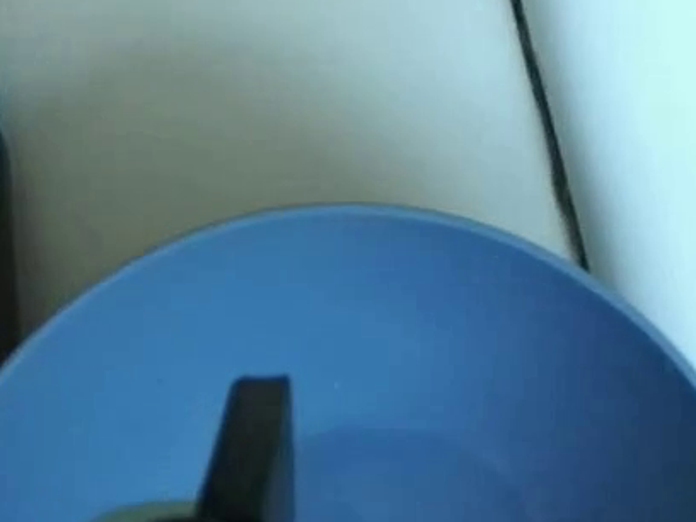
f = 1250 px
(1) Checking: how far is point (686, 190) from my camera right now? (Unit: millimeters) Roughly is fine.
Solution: 291
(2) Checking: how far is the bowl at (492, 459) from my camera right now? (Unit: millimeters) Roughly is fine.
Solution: 289
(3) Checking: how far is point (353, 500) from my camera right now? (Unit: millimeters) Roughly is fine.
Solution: 295
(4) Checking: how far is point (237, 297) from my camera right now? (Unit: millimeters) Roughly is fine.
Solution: 257
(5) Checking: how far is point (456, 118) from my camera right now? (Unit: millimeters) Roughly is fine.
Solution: 311
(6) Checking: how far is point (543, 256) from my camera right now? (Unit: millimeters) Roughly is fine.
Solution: 240
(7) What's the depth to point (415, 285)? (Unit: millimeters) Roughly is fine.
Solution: 258
